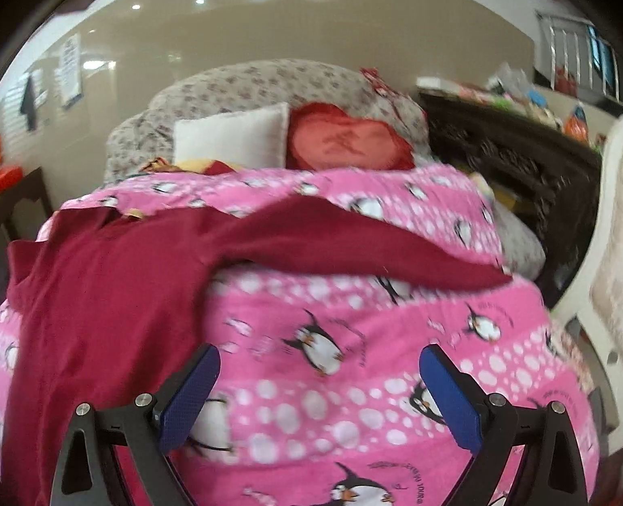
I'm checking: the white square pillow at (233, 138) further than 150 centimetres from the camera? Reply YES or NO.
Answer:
NO
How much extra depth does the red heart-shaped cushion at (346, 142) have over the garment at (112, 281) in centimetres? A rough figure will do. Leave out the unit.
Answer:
50
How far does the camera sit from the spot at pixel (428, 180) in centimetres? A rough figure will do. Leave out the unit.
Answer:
44
